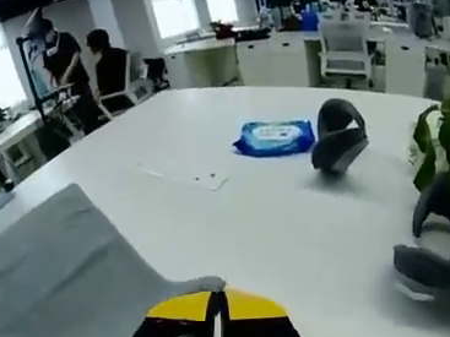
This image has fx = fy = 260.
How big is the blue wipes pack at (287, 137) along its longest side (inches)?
Along its longest axis, the blue wipes pack at (287, 137) measures 6.6 inches.

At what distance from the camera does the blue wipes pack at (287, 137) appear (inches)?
In this image, the depth of the blue wipes pack at (287, 137) is roughly 21.5 inches.

